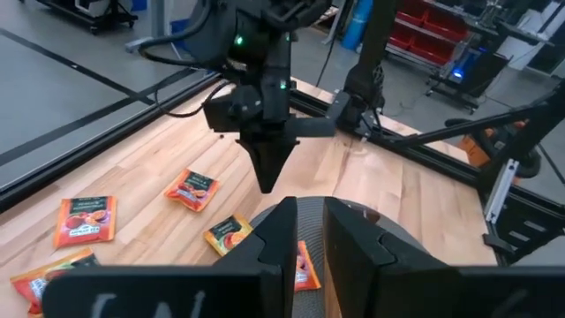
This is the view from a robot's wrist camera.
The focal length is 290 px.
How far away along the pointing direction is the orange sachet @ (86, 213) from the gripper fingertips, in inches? 9.6 in
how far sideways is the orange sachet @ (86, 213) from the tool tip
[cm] left 28.2 cm
